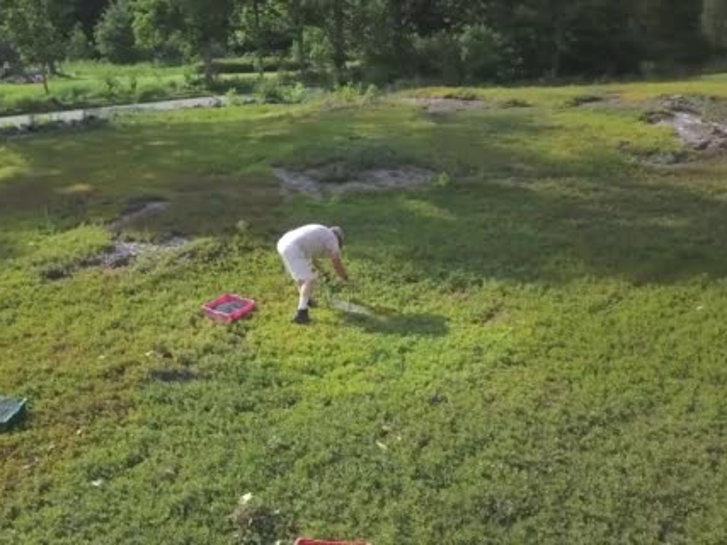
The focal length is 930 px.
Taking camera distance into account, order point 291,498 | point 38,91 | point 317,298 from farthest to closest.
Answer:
point 38,91 > point 317,298 > point 291,498

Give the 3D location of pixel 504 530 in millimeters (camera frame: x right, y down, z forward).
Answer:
(953, 1741, 6287)

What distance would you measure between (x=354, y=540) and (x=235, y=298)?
13.9 feet

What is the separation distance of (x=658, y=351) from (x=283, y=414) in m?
3.63

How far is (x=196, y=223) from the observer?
1255 centimetres

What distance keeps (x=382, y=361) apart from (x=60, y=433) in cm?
291

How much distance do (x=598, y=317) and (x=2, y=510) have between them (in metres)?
5.97

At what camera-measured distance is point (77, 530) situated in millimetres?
6268

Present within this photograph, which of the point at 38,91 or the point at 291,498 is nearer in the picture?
the point at 291,498

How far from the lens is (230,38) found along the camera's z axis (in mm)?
43149

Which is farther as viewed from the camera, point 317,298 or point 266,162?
point 266,162

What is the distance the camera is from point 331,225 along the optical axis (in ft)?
40.6

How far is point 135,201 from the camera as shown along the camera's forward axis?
1383cm

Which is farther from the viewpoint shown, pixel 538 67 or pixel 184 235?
pixel 538 67

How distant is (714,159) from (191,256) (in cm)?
1007

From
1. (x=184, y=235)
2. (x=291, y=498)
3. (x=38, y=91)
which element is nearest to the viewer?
(x=291, y=498)

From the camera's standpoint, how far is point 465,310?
385 inches

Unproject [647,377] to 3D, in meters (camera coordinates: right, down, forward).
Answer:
(2.52, 0.93, 8.30)

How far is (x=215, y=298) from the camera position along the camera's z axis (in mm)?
10091

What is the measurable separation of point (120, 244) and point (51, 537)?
6214 mm

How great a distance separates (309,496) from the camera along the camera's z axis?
21.6 feet

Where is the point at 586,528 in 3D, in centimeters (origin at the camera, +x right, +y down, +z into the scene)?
(151, 173, 631)

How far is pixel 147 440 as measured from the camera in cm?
729
